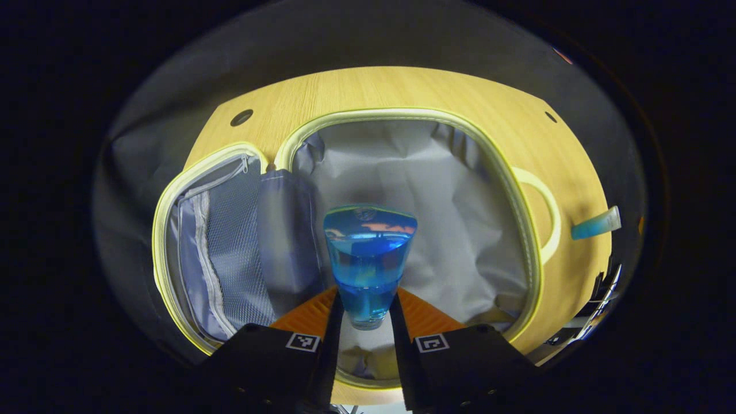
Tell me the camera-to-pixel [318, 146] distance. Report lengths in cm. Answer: 19.0
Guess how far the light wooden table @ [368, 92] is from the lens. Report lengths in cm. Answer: 26.9
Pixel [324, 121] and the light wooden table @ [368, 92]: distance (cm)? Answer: 17.5
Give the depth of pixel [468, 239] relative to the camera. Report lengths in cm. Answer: 18.6
